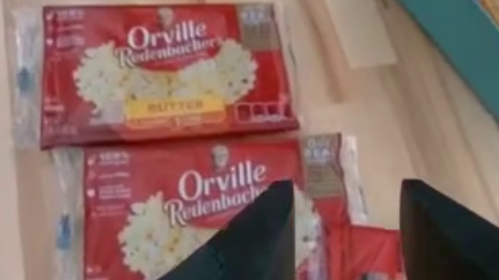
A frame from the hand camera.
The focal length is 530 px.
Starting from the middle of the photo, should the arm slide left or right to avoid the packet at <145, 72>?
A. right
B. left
A
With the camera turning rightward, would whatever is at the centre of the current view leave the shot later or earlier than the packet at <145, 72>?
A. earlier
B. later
B
